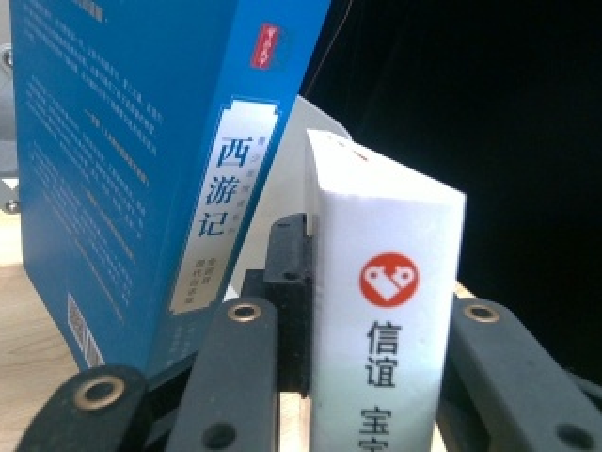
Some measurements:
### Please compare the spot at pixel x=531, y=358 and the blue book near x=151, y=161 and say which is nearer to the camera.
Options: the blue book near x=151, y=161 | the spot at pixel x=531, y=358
the spot at pixel x=531, y=358

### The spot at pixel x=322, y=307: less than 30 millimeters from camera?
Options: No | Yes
No

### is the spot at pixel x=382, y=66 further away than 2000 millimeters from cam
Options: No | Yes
No

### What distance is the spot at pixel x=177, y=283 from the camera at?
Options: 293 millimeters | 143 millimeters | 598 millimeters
143 millimeters

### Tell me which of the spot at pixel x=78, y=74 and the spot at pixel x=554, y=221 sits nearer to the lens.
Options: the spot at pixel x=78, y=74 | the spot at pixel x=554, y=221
the spot at pixel x=78, y=74

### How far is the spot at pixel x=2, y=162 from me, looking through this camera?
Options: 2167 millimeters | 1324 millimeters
1324 millimeters

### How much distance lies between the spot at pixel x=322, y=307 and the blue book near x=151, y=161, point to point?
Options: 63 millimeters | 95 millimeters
95 millimeters

